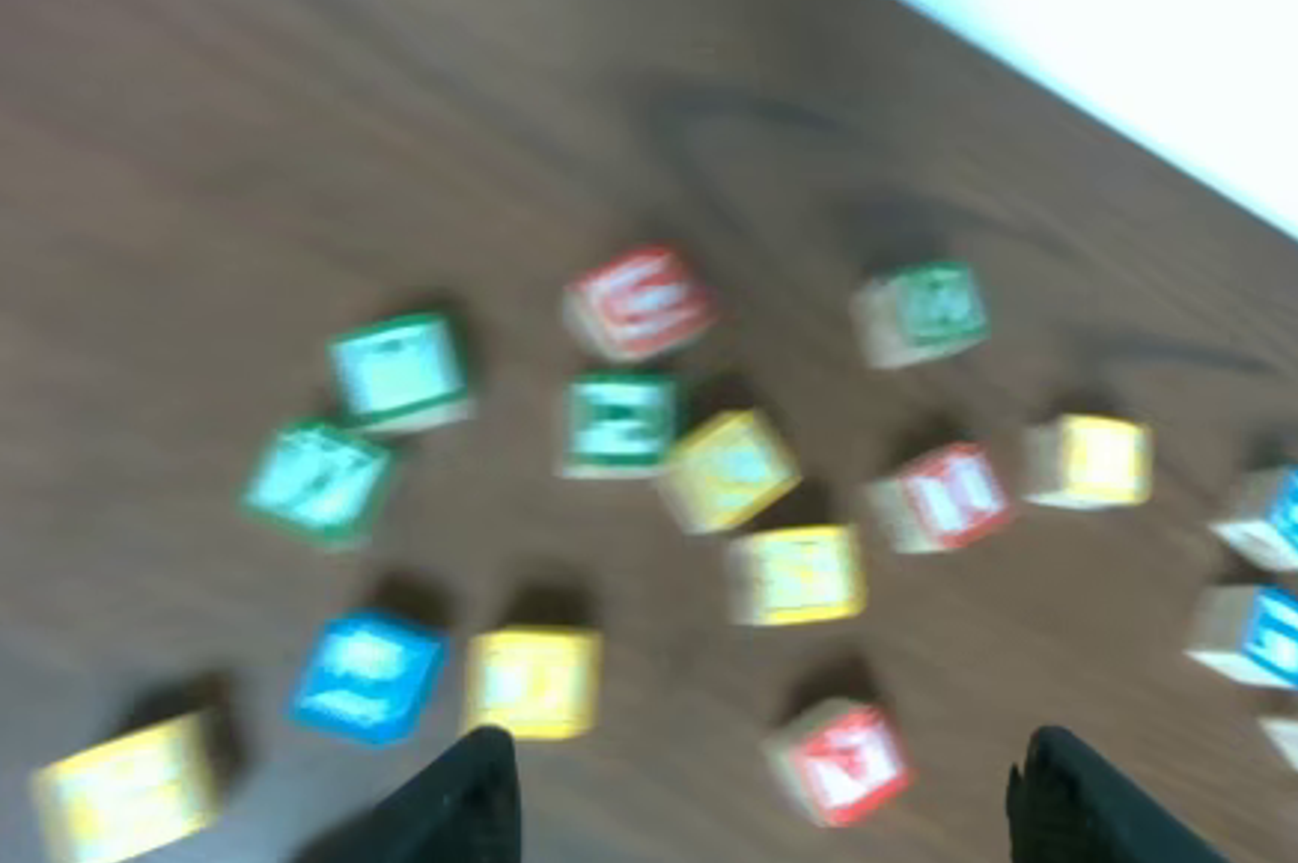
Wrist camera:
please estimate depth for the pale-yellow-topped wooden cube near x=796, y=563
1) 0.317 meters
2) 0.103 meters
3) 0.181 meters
1

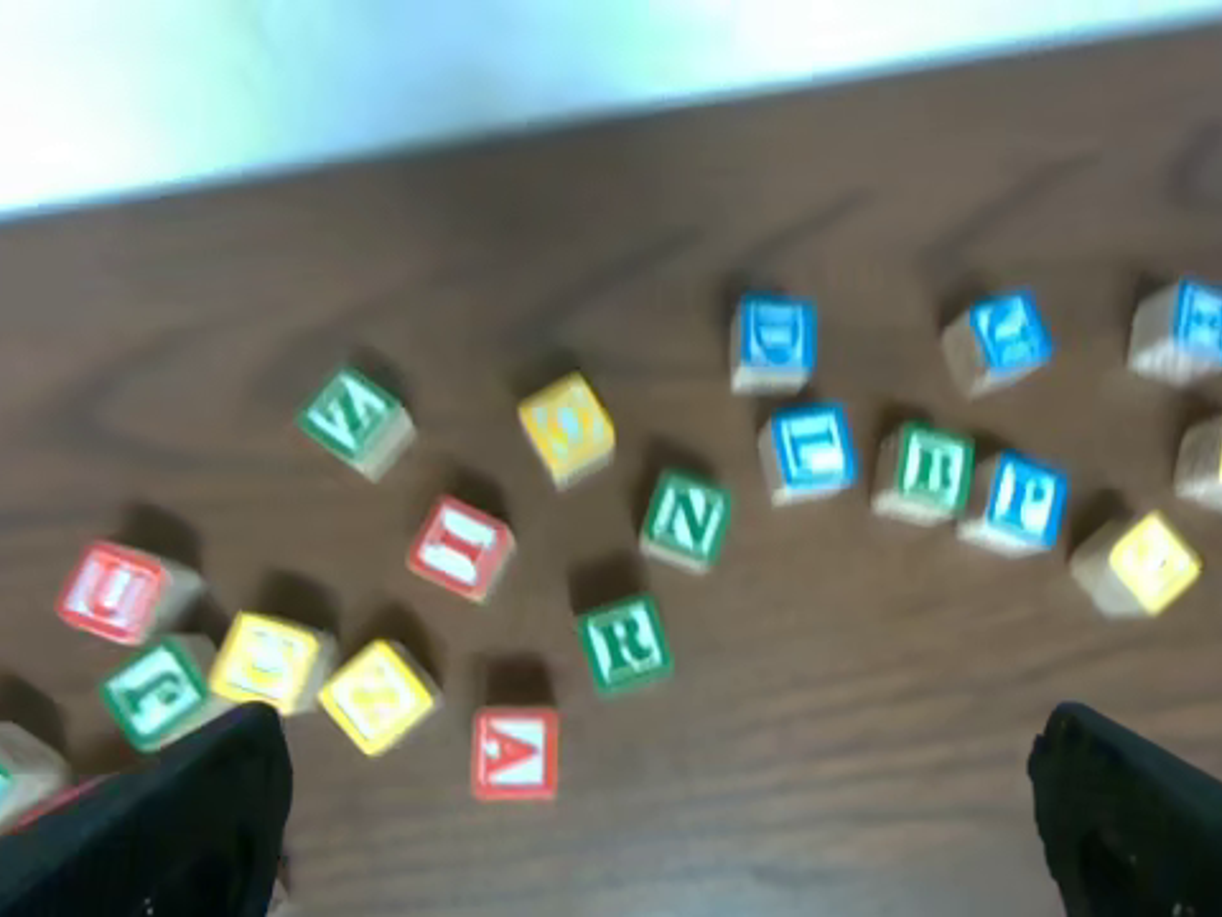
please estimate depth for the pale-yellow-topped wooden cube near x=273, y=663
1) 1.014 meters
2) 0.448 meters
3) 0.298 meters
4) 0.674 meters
3

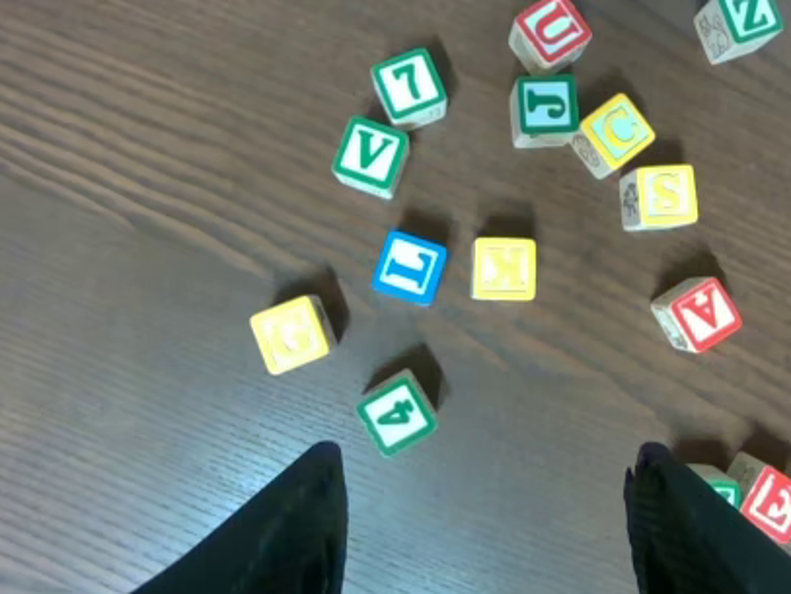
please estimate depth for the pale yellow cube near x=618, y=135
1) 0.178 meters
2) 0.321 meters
2

